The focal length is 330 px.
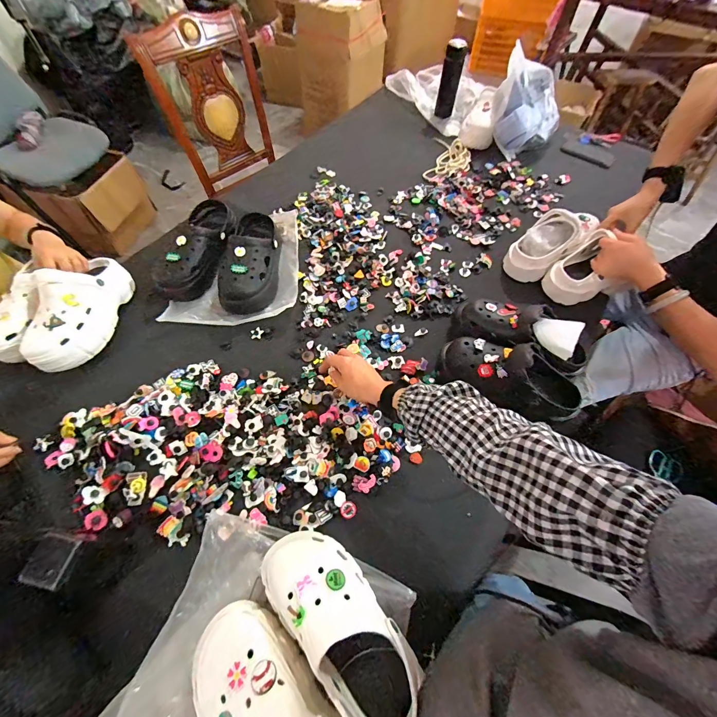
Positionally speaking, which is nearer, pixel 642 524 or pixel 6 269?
pixel 642 524

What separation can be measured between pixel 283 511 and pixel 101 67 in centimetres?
269.6

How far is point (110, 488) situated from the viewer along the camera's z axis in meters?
0.526

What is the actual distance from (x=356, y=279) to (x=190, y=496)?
21.34 inches

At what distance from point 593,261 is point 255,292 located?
730mm

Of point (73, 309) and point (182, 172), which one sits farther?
point (182, 172)

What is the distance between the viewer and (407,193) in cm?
93.7

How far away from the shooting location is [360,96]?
205.2cm

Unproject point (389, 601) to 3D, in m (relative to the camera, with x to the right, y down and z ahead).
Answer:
(0.043, 0.337, 0.461)

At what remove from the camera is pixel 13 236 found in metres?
0.738

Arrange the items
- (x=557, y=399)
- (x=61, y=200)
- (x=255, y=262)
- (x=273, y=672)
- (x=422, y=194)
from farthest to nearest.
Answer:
(x=61, y=200) → (x=422, y=194) → (x=255, y=262) → (x=557, y=399) → (x=273, y=672)

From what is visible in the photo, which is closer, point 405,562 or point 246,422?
point 405,562

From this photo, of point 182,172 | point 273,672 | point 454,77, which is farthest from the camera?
point 182,172

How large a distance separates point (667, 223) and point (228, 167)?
2.468 metres

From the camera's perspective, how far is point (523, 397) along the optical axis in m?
0.561

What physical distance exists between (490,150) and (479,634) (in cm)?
118.3

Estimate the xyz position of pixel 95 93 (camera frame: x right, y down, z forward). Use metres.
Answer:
(-1.559, -1.569, 1.972)

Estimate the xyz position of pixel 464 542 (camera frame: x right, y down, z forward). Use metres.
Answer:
(0.163, 0.285, 0.513)

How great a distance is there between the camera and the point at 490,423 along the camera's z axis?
1.150 feet

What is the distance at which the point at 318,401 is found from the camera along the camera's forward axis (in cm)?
62.0

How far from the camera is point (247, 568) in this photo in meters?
0.478

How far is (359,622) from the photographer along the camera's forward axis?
395 millimetres

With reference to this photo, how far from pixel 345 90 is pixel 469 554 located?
2.433m
